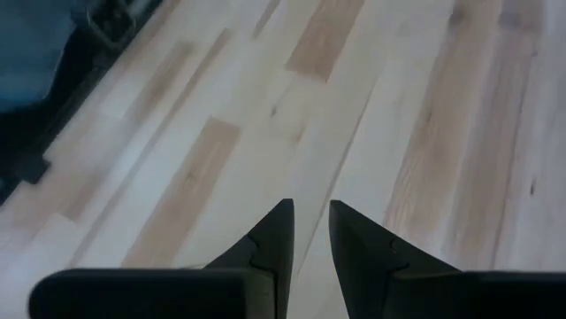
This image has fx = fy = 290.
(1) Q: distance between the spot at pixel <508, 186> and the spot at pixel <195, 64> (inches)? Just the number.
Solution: 11.8
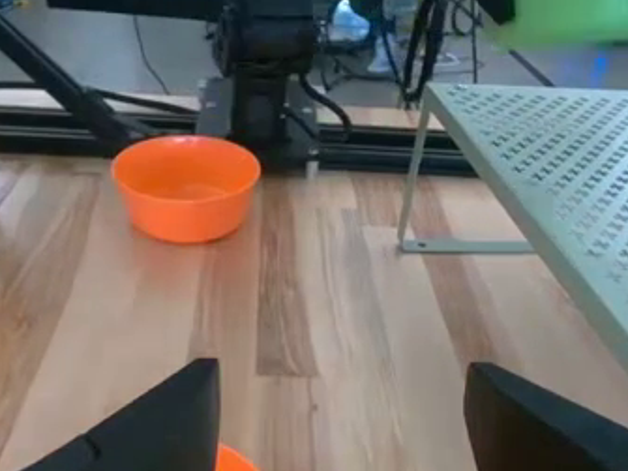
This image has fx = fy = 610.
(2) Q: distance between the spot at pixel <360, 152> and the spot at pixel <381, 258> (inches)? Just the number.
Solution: 6.5
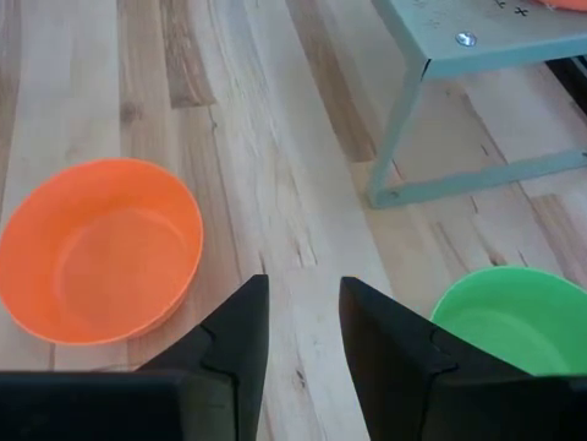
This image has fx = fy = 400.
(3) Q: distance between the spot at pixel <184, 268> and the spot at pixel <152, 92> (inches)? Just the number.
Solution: 6.8
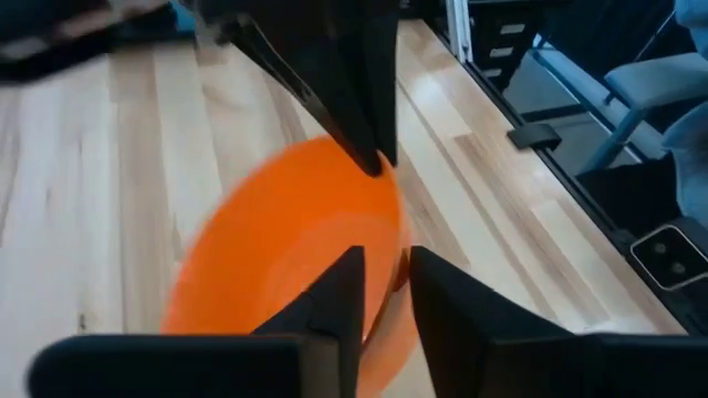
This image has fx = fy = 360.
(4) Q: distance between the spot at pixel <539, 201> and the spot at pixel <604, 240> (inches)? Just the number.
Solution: 2.6
